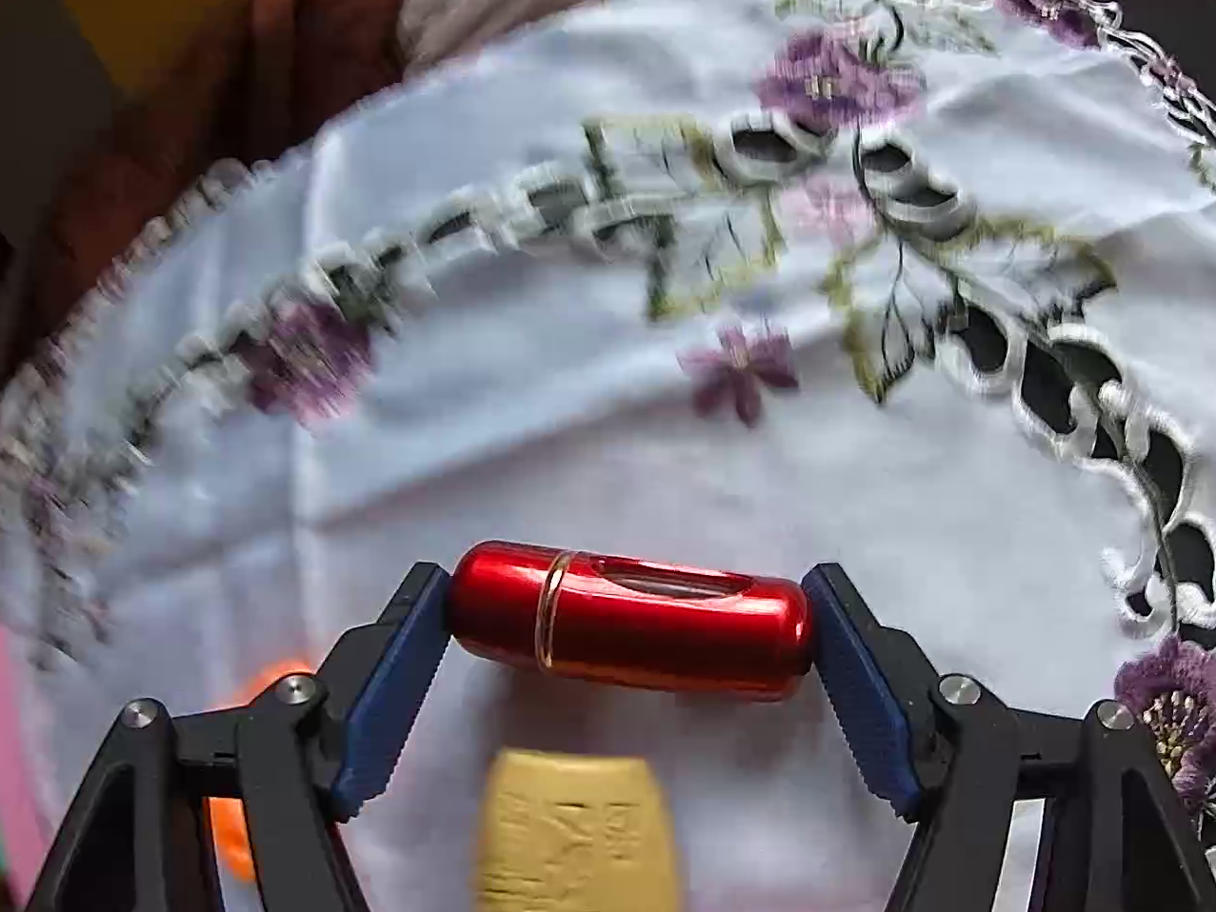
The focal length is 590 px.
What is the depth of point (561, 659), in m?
0.100
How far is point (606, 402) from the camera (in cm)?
14.4
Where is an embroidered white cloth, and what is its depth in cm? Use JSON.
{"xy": [907, 179], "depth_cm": 15.1}
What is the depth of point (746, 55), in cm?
18.7
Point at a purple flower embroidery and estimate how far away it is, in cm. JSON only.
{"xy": [737, 368], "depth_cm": 14.0}
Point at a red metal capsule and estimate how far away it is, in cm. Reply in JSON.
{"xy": [568, 613], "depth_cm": 10.0}
